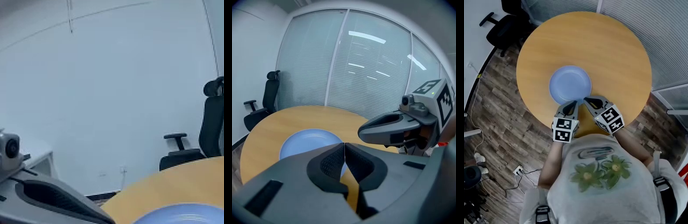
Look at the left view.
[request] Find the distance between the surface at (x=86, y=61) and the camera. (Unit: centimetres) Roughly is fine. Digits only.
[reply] 188
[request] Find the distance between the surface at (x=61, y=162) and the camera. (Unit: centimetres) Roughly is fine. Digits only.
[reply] 200
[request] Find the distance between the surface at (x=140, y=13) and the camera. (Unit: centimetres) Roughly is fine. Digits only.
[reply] 172
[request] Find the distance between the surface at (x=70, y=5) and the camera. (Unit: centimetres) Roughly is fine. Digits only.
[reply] 190
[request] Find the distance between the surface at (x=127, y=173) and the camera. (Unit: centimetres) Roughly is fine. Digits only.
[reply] 183
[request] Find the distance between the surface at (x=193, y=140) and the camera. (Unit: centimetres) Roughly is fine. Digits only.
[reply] 164
